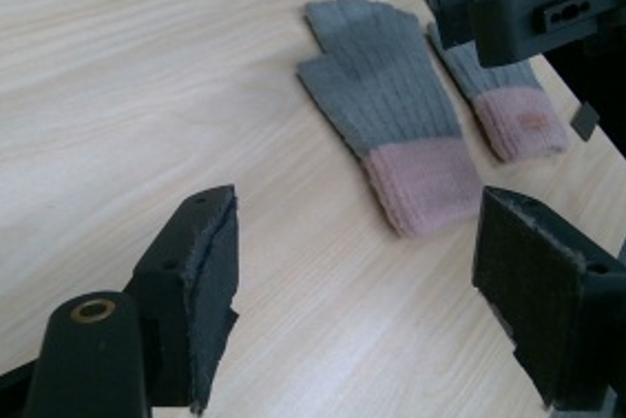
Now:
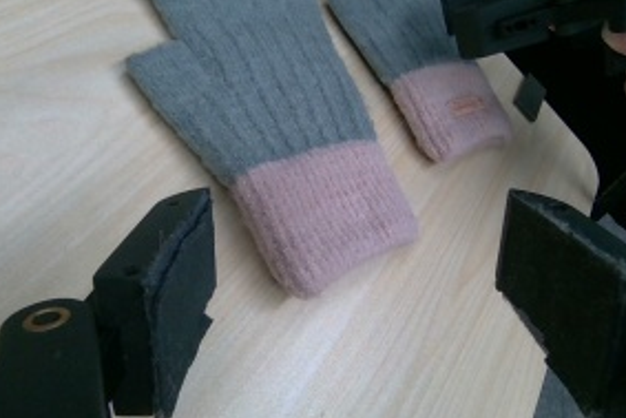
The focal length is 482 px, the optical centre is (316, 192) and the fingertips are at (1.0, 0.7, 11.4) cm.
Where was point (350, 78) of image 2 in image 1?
[444, 91]
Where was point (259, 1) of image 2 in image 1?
[382, 29]
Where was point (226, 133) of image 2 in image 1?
[363, 120]
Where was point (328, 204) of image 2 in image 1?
[430, 177]
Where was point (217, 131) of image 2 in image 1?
[357, 118]
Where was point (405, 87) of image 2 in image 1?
[485, 102]
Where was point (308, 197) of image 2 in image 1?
[417, 170]
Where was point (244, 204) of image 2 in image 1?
[374, 170]
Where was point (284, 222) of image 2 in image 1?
[402, 184]
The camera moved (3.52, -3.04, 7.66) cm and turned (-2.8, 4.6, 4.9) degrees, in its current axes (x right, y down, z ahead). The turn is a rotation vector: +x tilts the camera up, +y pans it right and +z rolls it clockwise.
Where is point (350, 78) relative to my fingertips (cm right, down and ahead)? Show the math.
Same point in image 1: (444, 91)
Lens distortion: small
With the camera's turn undone = (444, 91) rotated by (2.8, -4.6, -4.9) degrees = (395, 59)
Shift in x = 395 - 350 = 45 px
Pixels from centre = 395 - 316 = 79 px
Depth = (focal length · move right - pixels from centre · move ahead) / shift = (482 · 3.52 - 79 · 7.66) / 45 = (1696.64 - 605.14) / 45 = 1091.5 / 45 = 24.3 cm
Right of the camera = (x - centre x) · depth / focal length = (350 - 316) · 24.3 / 482 = 1.7 cm
Down from the camera = (y - centre y) · depth / focal length = (78 - 192) · 24.3 / 482 = -5.7 cm
From the fingertips = (right, down, depth) - fingertips = (1.7, -5.7, 24.3) - (1.0, 0.7, 11.4) = (0.7, -6.4, 12.9) cm
Between the fingers? no
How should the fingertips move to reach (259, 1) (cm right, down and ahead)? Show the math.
Same point in image 1: (382, 29)
Lens distortion: small
With the camera's turn undone = (382, 29) rotated by (2.8, -4.6, -4.9) degrees = (329, 0)
Shift in x = 329 - 259 = 70 px
Pixels from centre = 329 - 316 = 13 px
Depth = (focal length · move right - pixels from centre · move ahead) / shift = (482 · 3.52 - 13 · 7.66) / 70 = (1696.64 - 99.58) / 70 = 1597.06 / 70 = 22.8 cm
Right of the camera = (x - centre x) · depth / focal length = (259 - 316) · 22.8 / 482 = -2.7 cm
Down from the camera = (y - centre y) · depth / focal length = (1 - 192) · 22.8 / 482 = -9.0 cm
From the fingertips = (right, down, depth) - fingertips = (-2.7, -9.0, 22.8) - (1.0, 0.7, 11.4) = (-3.7, -9.7, 11.4) cm
Between the fingers? no
